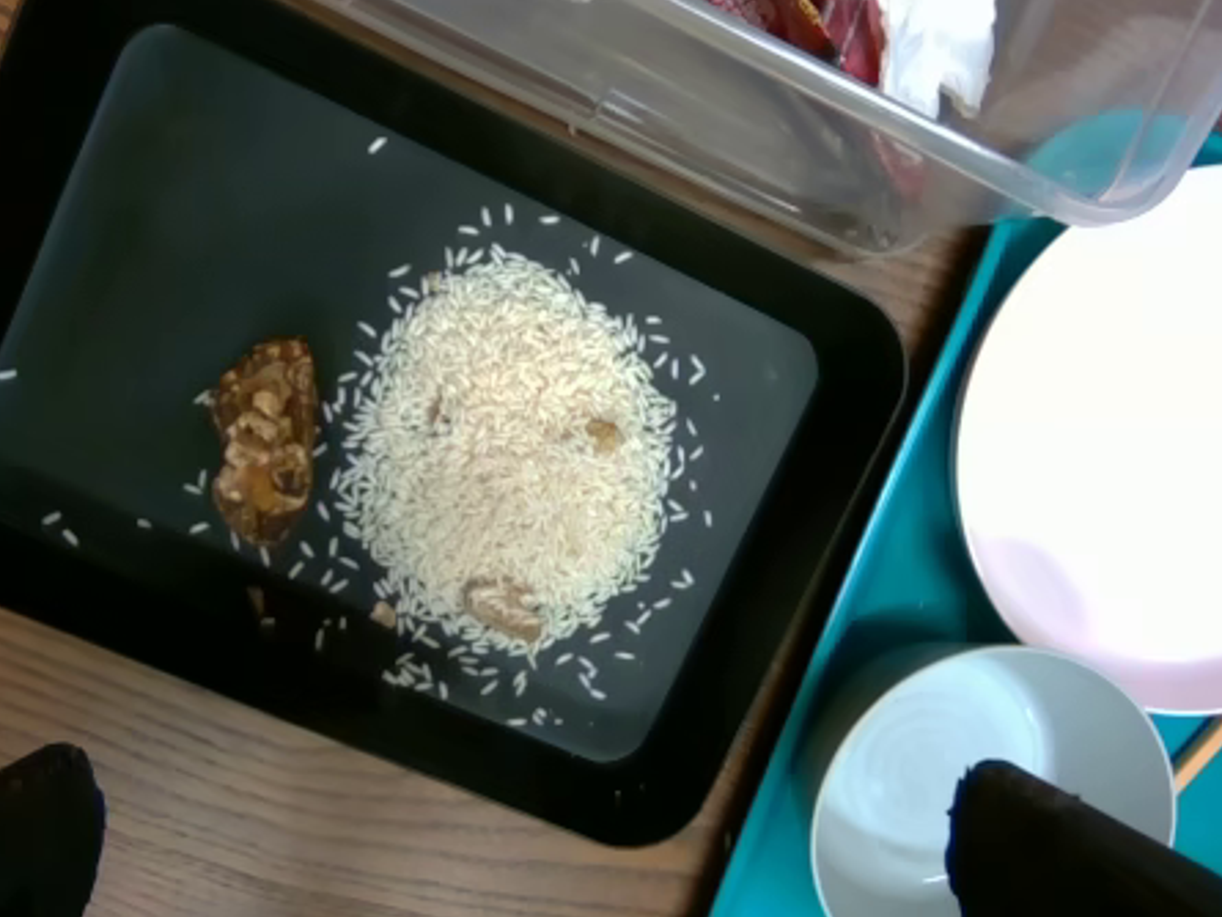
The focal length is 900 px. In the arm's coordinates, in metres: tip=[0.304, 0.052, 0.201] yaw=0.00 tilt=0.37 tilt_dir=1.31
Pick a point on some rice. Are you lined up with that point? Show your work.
Rice: at (487, 495)
Where the gripper would land: (465, 523)
Error right in the picture ≈ 0.007 m
Error up in the picture ≈ 0.009 m
Picture right, in the arm's axes = (cos(yaw), sin(yaw)) = (cos(0.00), sin(0.00)) = (1.000, 0.000)
Picture up, in the arm's axes = (-sin(yaw), cos(yaw)) = (0.000, 1.000)
Move = error right × picture right + error up × picture up = 0.007 × (1.000, 0.000) + 0.009 × (0.000, 1.000) = (0.007, 0.009) m
New position = tip + move = (0.304, 0.052) + (0.007, 0.009) = (0.311, 0.061) m
Distance to move = √(0.007² + 0.009²) = 0.011 m
Lined up (within 0.02 m)? 0.011 < 0.02, so yes
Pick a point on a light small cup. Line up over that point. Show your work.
Light small cup: at (946, 709)
Where the gripper would land: (465, 523)
Error right in the picture ≈ 0.171 m
Error up in the picture ≈ -0.068 m
Picture right, in the arm's axes = (cos(yaw), sin(yaw)) = (cos(0.00), sin(0.00)) = (1.000, 0.000)
Picture up, in the arm's axes = (-sin(yaw), cos(yaw)) = (0.000, 1.000)
Move = error right × picture right + error up × picture up = 0.171 × (1.000, 0.000) + (-0.068) × (0.000, 1.000) = (0.171, -0.068) m
New position = tip + move = (0.304, 0.052) + (0.171, -0.068) = (0.475, -0.016) m
Distance to move = √(0.171² + (-0.068)²) = 0.184 m
Lined up before moving (within 0.02 m)? 0.184 ≥ 0.02, so no
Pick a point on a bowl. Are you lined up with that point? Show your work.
Bowl: at (1182, 432)
Where the gripper would land: (465, 523)
Error right in the picture ≈ 0.255 m
Error up in the picture ≈ 0.032 m
Picture right, in the arm's axes = (cos(yaw), sin(yaw)) = (cos(0.00), sin(0.00)) = (1.000, 0.000)
Picture up, in the arm's axes = (-sin(yaw), cos(yaw)) = (0.000, 1.000)
Move = error right × picture right + error up × picture up = 0.255 × (1.000, 0.000) + 0.032 × (0.000, 1.000) = (0.255, 0.032) m
New position = tip + move = (0.304, 0.052) + (0.255, 0.032) = (0.559, 0.084) m
Distance to move = √(0.255² + 0.032²) = 0.257 m
Lined up (within 0.02 m)? 0.257 ≥ 0.02, so no
